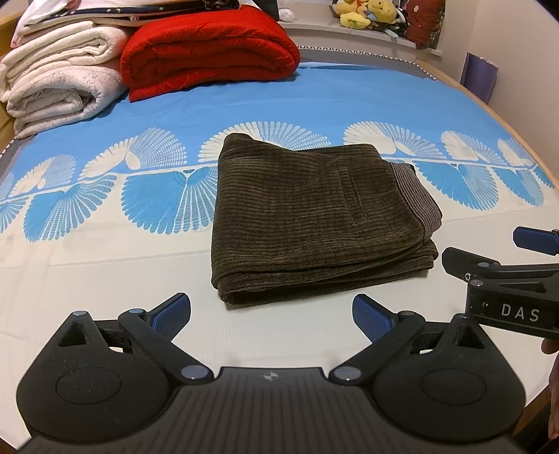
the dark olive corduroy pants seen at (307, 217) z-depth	36.5 centimetres.
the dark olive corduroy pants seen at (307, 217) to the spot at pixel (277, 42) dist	68.4 centimetres.
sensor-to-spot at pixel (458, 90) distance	92.1 centimetres.
